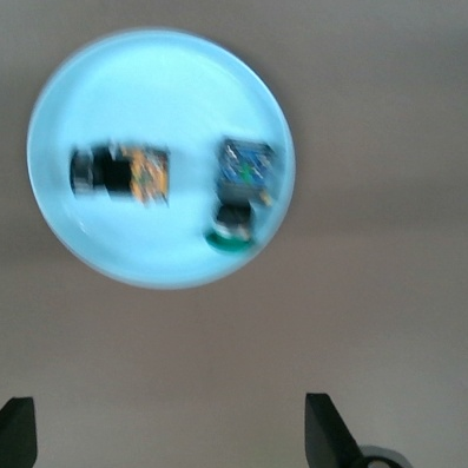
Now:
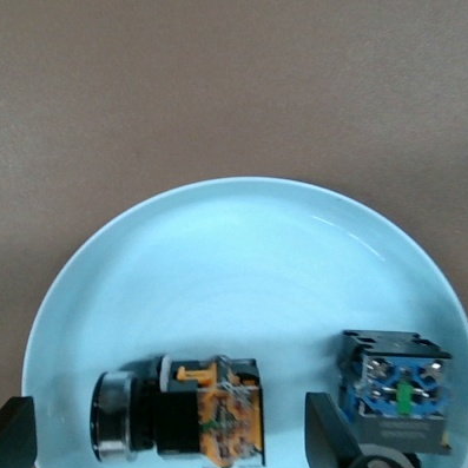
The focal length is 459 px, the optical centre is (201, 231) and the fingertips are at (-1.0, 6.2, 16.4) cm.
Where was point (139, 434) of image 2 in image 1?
[97, 179]
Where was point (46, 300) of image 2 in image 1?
[40, 99]
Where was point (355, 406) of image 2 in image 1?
[220, 176]
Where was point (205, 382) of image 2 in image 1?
[137, 156]
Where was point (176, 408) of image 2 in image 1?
[118, 168]
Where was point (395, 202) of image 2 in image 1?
[263, 59]
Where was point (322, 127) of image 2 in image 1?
[222, 2]
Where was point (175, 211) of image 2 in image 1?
[124, 48]
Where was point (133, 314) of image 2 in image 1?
[96, 112]
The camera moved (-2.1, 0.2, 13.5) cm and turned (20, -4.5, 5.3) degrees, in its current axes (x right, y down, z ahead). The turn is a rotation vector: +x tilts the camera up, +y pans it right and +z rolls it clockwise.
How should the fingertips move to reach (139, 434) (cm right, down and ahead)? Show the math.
Match in image 1: (97, 179)
Lens distortion: small
Without the rotation = (97, 179) rotated by (-20, 4.5, -5.3) degrees = (136, 349)
Disparity in y = 349 − 434 = -85 px
Pixels from centre = 349 − 231 = 118 px
Depth = (focal length × move down − pixels from centre × move ahead) ÷ disparity = (459 × 0.2 − 118 × 13.5) ÷ (-85) = (91.8 − 1593) ÷ (-85) = -1501.2 ÷ (-85) = 17.7 cm
Right of the camera = (x − centre x) × depth ÷ focal length = (139 − 201) × 17.7 ÷ 459 = -2.4 cm
Down from the camera = (y − centre y) × depth ÷ focal length = (434 − 231) × 17.7 ÷ 459 = 7.8 cm
From the fingertips = (right, down, depth) − fingertips = (-2.4, 7.8, 17.7) − (-1.0, 6.2, 16.4) = (-1.4, 1.6, 1.3) cm
If I closed now, would that point be between the fingertips? maybe
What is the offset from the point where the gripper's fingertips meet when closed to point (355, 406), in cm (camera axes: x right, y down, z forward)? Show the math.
Match in image 1: (220, 176)
Lens distortion: small
Without the rotation = (220, 176) rotated by (-20, 4.5, -5.3) degrees = (260, 335)
Disparity in x = 260 − 355 = -95 px
Pixels from centre = 260 − 201 = 59 px
Depth = (focal length × move right − pixels from centre × move ahead) ÷ disparity = (459 × (-2.1) − 59 × 13.5) ÷ (-95) = (-963.9 − 796.5) ÷ (-95) = -1760.4 ÷ (-95) = 18.5 cm
Right of the camera = (x − centre x) × depth ÷ focal length = (355 − 201) × 18.5 ÷ 459 = 6.2 cm
Down from the camera = (y − centre y) × depth ÷ focal length = (406 − 231) × 18.5 ÷ 459 = 7.1 cm
From the fingertips = (right, down, depth) − fingertips = (6.2, 7.1, 18.5) − (-1.0, 6.2, 16.4) = (7.2, 0.9, 2.1) cm
If I closed now, would that point be between the fingertips? no
